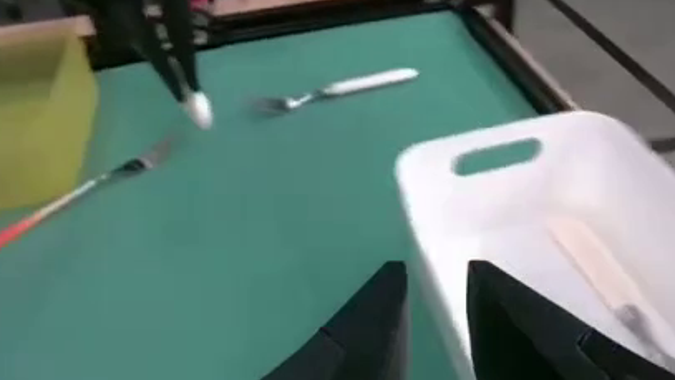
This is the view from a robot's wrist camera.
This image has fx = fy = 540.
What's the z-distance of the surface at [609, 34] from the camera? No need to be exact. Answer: 225 centimetres
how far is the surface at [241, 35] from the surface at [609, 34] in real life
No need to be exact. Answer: 216 centimetres
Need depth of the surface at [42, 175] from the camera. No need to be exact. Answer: 43 centimetres
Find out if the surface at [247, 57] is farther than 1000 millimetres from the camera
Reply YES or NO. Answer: NO
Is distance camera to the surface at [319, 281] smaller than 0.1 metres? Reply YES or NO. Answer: NO
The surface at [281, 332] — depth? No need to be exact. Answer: 32 centimetres
